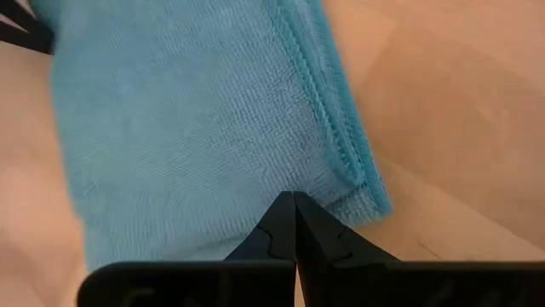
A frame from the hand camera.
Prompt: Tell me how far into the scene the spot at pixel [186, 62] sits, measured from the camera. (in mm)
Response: 135 millimeters

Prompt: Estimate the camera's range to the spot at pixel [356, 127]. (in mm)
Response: 108 millimeters

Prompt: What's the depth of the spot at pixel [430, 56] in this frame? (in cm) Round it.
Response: 10 centimeters

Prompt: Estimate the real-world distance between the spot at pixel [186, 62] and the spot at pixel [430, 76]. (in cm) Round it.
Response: 11 centimeters

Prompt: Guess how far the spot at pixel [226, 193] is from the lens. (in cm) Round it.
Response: 13 centimeters

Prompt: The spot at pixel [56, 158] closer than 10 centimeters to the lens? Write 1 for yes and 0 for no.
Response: 0

